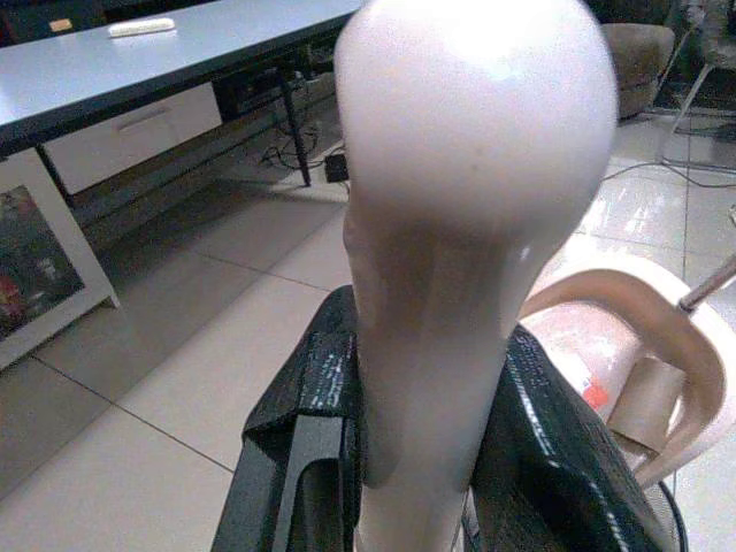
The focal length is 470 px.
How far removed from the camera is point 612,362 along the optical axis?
0.580 meters

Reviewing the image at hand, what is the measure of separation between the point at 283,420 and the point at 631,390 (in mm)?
599

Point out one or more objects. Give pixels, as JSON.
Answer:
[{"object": "smooth pale knob", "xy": [472, 196]}]

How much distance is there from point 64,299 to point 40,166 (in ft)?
1.133

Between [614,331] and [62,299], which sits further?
[62,299]

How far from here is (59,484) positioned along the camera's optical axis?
0.862m

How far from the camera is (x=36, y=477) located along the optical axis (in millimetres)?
878

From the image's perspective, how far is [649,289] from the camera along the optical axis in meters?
0.545

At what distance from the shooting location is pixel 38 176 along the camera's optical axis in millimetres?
1051

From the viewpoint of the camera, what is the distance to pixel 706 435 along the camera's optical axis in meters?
0.483

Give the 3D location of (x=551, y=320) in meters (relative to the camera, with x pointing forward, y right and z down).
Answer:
(0.613, 0.236, 0.055)

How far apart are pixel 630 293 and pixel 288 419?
1.964ft

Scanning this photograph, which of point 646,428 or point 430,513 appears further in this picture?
point 646,428

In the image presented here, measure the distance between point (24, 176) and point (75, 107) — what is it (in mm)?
651

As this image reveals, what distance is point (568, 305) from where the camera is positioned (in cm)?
61.1

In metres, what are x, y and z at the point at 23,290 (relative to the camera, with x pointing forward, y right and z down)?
(1.110, -0.825, 0.028)

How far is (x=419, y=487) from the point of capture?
7.1 centimetres

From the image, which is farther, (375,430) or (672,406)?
(672,406)
